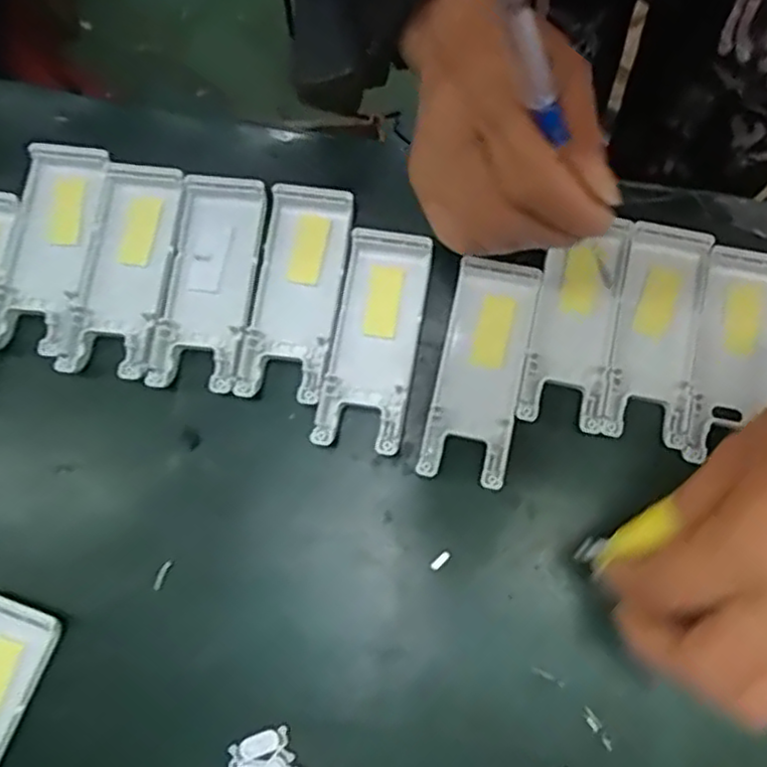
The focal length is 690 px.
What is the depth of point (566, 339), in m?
0.32
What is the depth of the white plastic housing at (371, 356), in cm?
32.5
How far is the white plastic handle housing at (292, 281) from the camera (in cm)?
32.8
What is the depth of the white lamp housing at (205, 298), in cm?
32.8
